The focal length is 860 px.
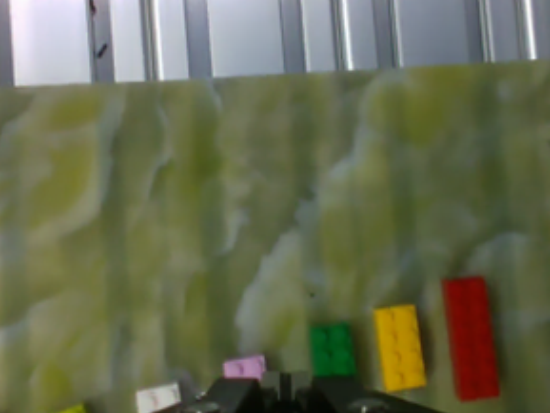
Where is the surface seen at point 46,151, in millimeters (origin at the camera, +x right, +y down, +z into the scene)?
(-93, -23, 355)

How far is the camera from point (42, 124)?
1.163 ft

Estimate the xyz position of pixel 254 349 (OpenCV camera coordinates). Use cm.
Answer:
(-0.8, 5.8, 35.8)

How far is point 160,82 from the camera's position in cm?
35.5

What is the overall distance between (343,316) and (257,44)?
11.9 centimetres

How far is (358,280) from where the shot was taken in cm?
35.9

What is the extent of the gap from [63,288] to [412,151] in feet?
0.505

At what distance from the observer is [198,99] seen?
1.165ft

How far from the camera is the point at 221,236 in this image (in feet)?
1.171

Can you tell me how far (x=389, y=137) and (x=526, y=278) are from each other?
8.2 cm

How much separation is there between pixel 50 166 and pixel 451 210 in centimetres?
16.7

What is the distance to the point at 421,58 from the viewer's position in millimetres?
358

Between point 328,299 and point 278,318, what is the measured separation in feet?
0.072

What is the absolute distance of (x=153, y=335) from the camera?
358 millimetres

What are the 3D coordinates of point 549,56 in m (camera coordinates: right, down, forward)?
(0.117, -0.064, 0.359)

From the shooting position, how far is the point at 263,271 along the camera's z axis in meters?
0.358

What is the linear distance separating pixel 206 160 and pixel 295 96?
46 mm

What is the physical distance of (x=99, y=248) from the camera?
1.169 feet
